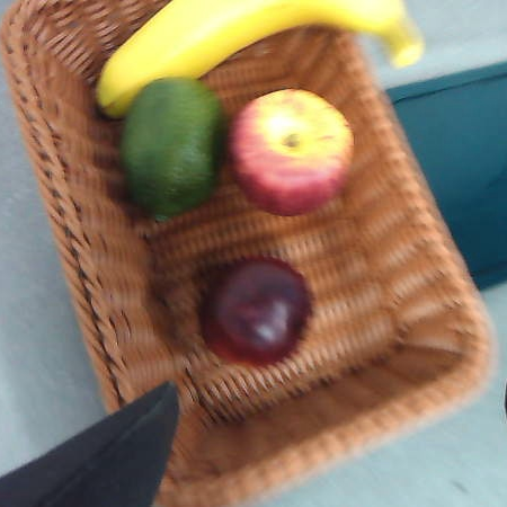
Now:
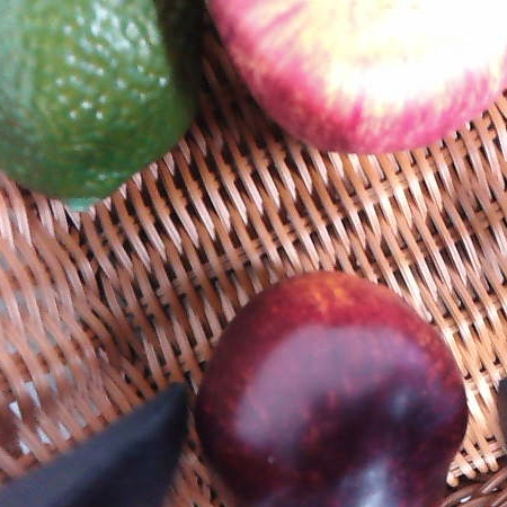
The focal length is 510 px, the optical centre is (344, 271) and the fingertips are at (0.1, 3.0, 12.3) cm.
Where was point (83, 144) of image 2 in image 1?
[174, 192]
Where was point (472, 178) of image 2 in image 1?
[337, 239]
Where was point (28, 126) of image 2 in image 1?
[156, 182]
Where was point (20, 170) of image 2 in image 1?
[145, 200]
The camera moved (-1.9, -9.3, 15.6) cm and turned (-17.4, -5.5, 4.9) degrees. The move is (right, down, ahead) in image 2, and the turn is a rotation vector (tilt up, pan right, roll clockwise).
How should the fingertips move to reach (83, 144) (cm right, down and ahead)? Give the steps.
Match in image 1: (174, 192)
Lens distortion: small
Corrected for the turn = (174, 192) rotated by (17.4, 5.5, -4.9) degrees = (201, 40)
Shift in x = 201 - 83 = 118 px
Pixels from centre = 201 - 344 = -143 px
Depth = (focal length * move right - pixels from centre * move ahead) / shift = (510 * (-1.9) - (-143) * 15.6) / 118 = (-969 - (-2230.8)) / 118 = 1261.8 / 118 = 10.7 cm
Right of the camera = (x - centre x) * depth / focal length = (83 - 344) * 10.7 / 510 = -5.5 cm
Down from the camera = (y - centre y) * depth / focal length = (144 - 271) * 10.7 / 510 = -2.7 cm
From the fingertips = (right, down, depth) - fingertips = (-5.5, -2.7, 10.7) - (0.1, 3.0, 12.3) = (-5.6, -5.7, -1.6) cm
Is that point where the fingertips would close? no
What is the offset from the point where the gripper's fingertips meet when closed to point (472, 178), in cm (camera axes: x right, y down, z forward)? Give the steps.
Match in image 1: (337, 239)
Lens distortion: small
Corrected for the turn = (337, 239) rotated by (17.4, 5.5, -4.9) degrees = (378, 74)
Shift in y = 74 - 178 = -104 px
Pixels from centre = 74 - 271 = -197 px
Depth = (focal length * move down - pixels from centre * move ahead) / shift = (510 * (-9.3) - (-197) * 15.6) / (-104) = (-4743 - (-3073.2)) / (-104) = -1669.8 / (-104) = 16.1 cm
Right of the camera = (x - centre x) * depth / focal length = (472 - 344) * 16.1 / 510 = 4.0 cm
Down from the camera = (y - centre y) * depth / focal length = (178 - 271) * 16.1 / 510 = -2.9 cm
From the fingertips = (right, down, depth) - fingertips = (4.0, -2.9, 16.1) - (0.1, 3.0, 12.3) = (3.9, -5.9, 3.8) cm
Is that point where the fingertips would close? no
